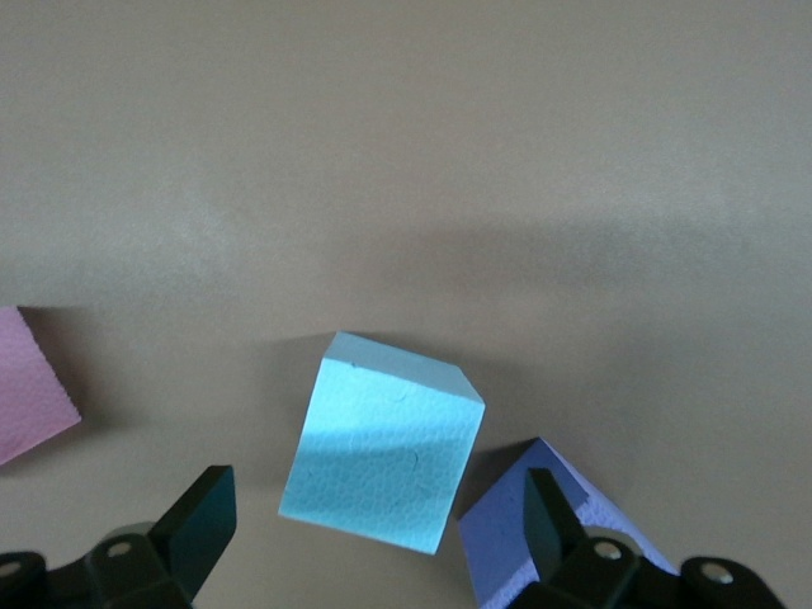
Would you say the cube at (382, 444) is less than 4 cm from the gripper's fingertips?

Yep.

